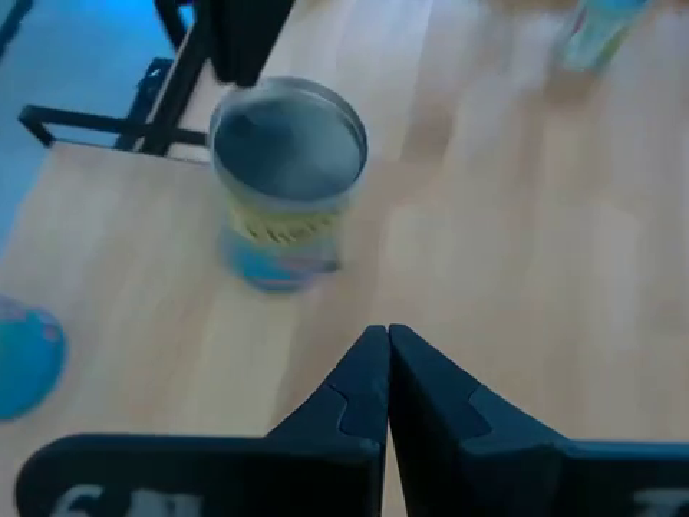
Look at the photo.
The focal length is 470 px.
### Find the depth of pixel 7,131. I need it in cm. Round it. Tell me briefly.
The distance from the camera to pixel 7,131 is 158 cm.

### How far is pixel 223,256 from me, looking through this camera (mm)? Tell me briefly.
The distance from the camera to pixel 223,256 is 287 mm.

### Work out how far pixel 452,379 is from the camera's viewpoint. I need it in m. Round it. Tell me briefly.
The distance from the camera to pixel 452,379 is 0.08 m.

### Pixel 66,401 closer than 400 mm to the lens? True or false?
True.

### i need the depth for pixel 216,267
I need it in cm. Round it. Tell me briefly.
The z-distance from the camera to pixel 216,267 is 28 cm.

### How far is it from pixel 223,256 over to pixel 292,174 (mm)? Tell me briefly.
A straight line from pixel 223,256 to pixel 292,174 would be 108 mm long.

